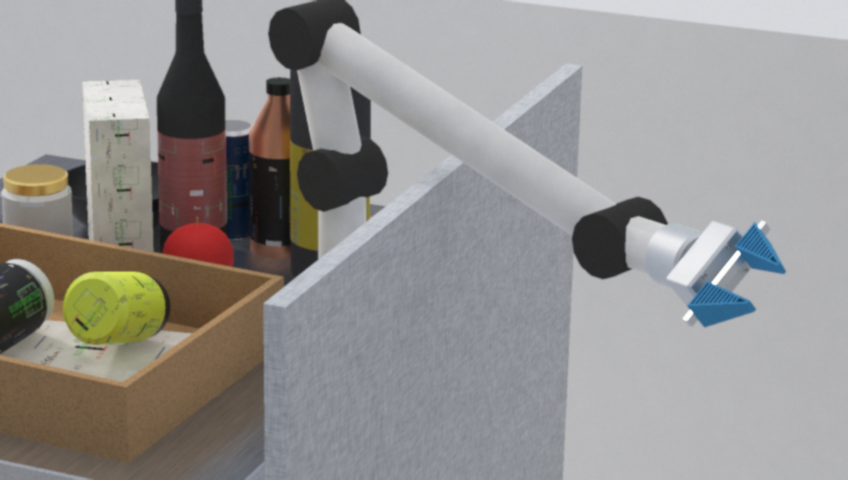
I'd like the distance from the camera to the bottle near (x=271, y=174).
(1) 4.40 meters
(2) 2.35 meters
(2)
Report the point-to-point distance between the jar near (x=115, y=307) and the box near (x=118, y=164).
(1) 0.87 meters
(2) 0.12 meters
(3) 0.45 meters
(4) 0.23 meters
(4)
I want to know how far the jar near (x=115, y=307) is from the camera.
(1) 0.80 meters
(2) 0.50 meters
(3) 1.27 meters
(4) 2.02 meters
(4)
How far would I have to move to get from the bottle near (x=271, y=174) to the point at (x=341, y=213) in a straight line?
(1) 0.41 meters
(2) 0.27 meters
(2)
What's the distance from my viewpoint to the point at (x=341, y=213)?
(1) 1.32 meters
(2) 0.83 meters
(3) 0.52 meters
(4) 2.10 meters
(4)
If you measured straight from the point at (x=165, y=178) to the point at (x=286, y=96) with a ruler, what would you get?
(1) 0.04 meters
(2) 0.02 meters
(3) 0.08 meters
(4) 0.16 meters
(4)
What distance is the box near (x=118, y=164) from the camera at?
(1) 1.56 meters
(2) 4.37 meters
(3) 3.10 meters
(4) 2.20 meters
(4)
Can you measure the point at (x=706, y=289) to the point at (x=196, y=123)?
(1) 0.44 meters
(2) 0.27 meters
(3) 0.72 meters
(4) 1.17 meters
(3)
